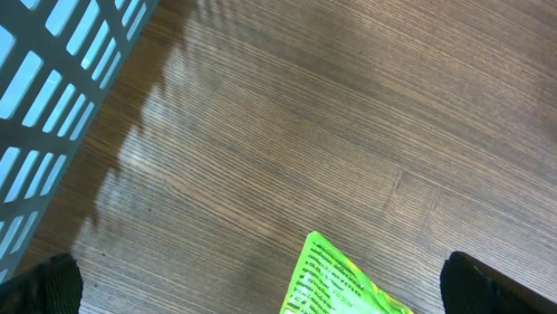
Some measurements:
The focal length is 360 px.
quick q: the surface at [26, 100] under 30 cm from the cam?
yes
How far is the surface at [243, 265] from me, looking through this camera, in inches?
roughly 10.8 in
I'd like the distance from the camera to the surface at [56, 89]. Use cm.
roughly 16.2 cm
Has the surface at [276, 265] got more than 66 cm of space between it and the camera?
no
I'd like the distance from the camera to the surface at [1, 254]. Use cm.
roughly 18.8 cm
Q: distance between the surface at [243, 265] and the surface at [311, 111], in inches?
roughly 5.2 in
